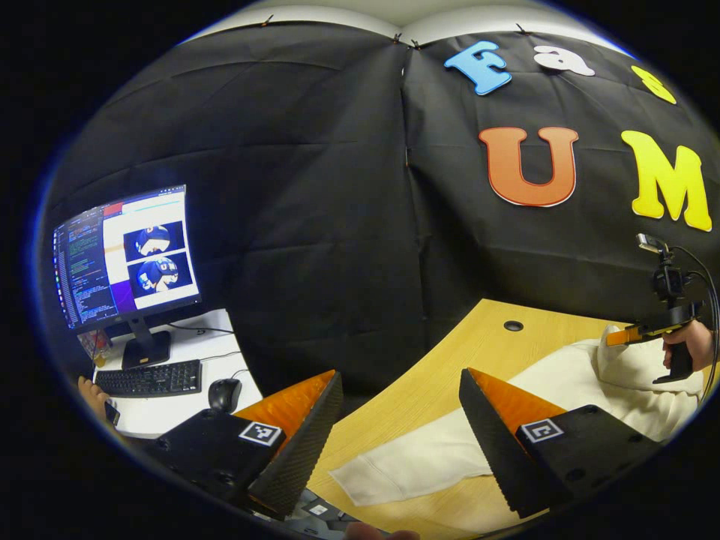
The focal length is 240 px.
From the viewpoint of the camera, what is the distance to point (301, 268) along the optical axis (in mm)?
713

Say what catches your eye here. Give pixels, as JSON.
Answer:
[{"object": "monitor", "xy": [125, 259]}]

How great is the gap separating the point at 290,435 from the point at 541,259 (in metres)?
0.758

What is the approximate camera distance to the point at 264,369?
0.732 meters

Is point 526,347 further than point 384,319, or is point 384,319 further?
point 384,319

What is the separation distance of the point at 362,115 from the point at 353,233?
46.8 centimetres

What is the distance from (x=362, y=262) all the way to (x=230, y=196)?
18.81 inches

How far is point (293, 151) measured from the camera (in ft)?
2.061

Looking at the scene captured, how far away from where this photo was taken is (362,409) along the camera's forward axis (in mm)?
321

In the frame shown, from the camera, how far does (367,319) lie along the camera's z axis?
0.807m

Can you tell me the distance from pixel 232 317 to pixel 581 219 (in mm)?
1096

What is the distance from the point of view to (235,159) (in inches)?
22.46

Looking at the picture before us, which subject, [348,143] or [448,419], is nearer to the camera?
[448,419]

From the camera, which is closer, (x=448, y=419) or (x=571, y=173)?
(x=448, y=419)

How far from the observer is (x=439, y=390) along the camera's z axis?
34.0 centimetres

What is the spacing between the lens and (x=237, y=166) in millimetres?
579

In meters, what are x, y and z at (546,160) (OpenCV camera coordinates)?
(0.525, -0.380, 0.476)

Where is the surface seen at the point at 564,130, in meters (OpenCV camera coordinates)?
(0.569, -0.489, 0.392)
